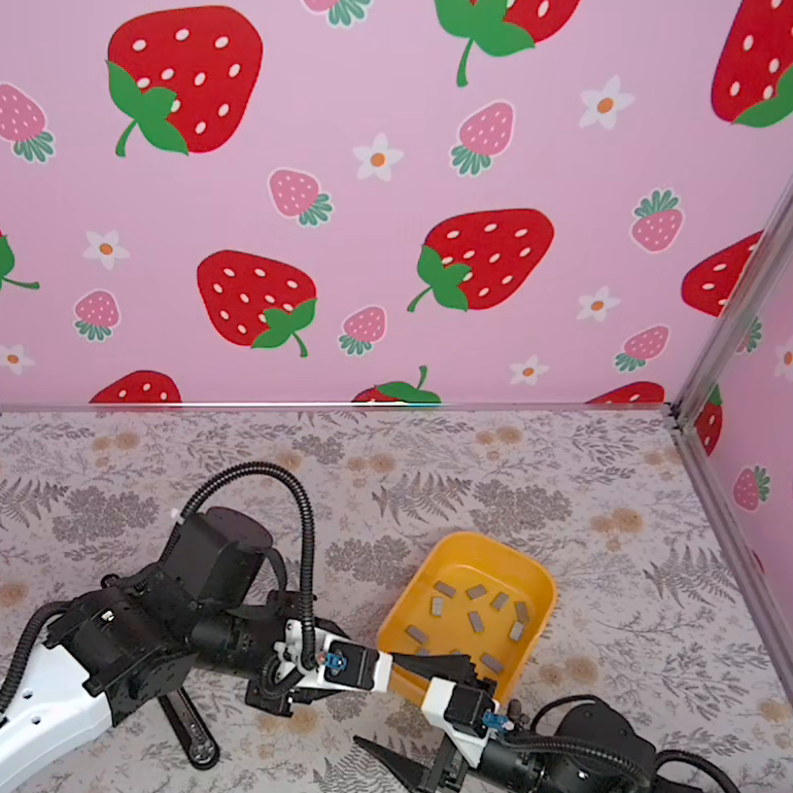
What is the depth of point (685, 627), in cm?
98.7
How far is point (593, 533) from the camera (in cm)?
108.7
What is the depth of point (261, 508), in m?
1.114
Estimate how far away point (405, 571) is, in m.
1.048
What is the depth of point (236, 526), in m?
0.568
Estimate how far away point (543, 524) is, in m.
1.096
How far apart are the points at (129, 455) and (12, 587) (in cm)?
27.2
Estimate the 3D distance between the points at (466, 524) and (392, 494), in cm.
11.5
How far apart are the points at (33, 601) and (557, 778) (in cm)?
70.0
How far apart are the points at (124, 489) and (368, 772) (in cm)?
54.4
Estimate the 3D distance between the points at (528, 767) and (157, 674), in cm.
33.3
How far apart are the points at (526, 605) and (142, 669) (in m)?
0.646
